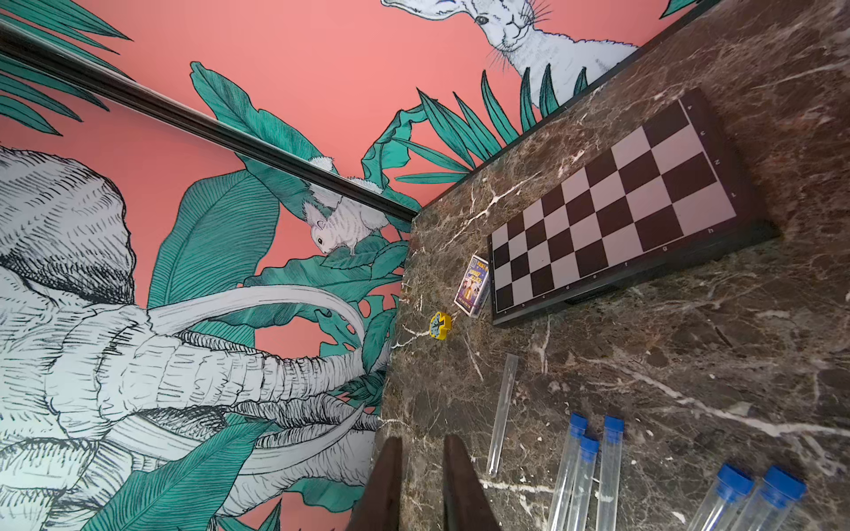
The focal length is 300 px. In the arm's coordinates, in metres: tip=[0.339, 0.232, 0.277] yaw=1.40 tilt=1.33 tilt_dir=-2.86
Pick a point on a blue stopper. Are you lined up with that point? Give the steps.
Blue stopper: at (736, 485)
Going straight down, the gripper lands at: (757, 471)
Offset right in the picture ≈ -0.011 m
Offset up in the picture ≈ -0.008 m
Picture right, in the arm's axes = (cos(yaw), sin(yaw)) = (cos(1.40), sin(1.40)) = (0.170, 0.985)
Picture up, in the arm's axes = (-sin(yaw), cos(yaw)) = (-0.985, 0.170)
Move = offset right * picture right + offset up * picture up = -0.011 * (0.170, 0.985) + (-0.008) * (-0.985, 0.170) = (0.006, -0.012) m
Target = tip + move = (0.339, 0.232) + (0.006, -0.012) = (0.345, 0.220) m
Distance to move = sqrt(0.006^2 + (-0.012)^2) = 0.013 m
Lined up (within 0.02 m)? 0.013 < 0.02, so yes
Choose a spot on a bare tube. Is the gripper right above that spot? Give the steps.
Bare tube: at (511, 360)
Going straight down, the gripper lands at: (757, 471)
Offset right in the picture ≈ -0.191 m
Offset up in the picture ≈ 0.125 m
Picture right, in the arm's axes = (cos(yaw), sin(yaw)) = (cos(1.40), sin(1.40)) = (0.170, 0.985)
Picture up, in the arm's axes = (-sin(yaw), cos(yaw)) = (-0.985, 0.170)
Move = offset right * picture right + offset up * picture up = -0.191 * (0.170, 0.985) + 0.125 * (-0.985, 0.170) = (-0.156, -0.167) m
Target = tip + move = (0.339, 0.232) + (-0.156, -0.167) = (0.183, 0.065) m
Distance to move = sqrt((-0.156)^2 + (-0.167)^2) = 0.229 m
Lined up (within 0.02 m)? 0.229 >= 0.02, so no
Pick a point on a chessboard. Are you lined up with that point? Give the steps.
Chessboard: at (659, 207)
Going straight down, the gripper lands at: (757, 471)
Offset right in the picture ≈ 0.033 m (as if seen from straight overhead; perspective puts the point's pixel left of the landing spot)
Offset up in the picture ≈ 0.188 m
Picture right, in the arm's axes = (cos(yaw), sin(yaw)) = (cos(1.40), sin(1.40)) = (0.170, 0.985)
Picture up, in the arm's axes = (-sin(yaw), cos(yaw)) = (-0.985, 0.170)
Move = offset right * picture right + offset up * picture up = 0.033 * (0.170, 0.985) + 0.188 * (-0.985, 0.170) = (-0.180, 0.064) m
Target = tip + move = (0.339, 0.232) + (-0.180, 0.064) = (0.159, 0.296) m
Distance to move = sqrt((-0.180)^2 + 0.064^2) = 0.191 m
Lined up (within 0.02 m)? 0.191 >= 0.02, so no
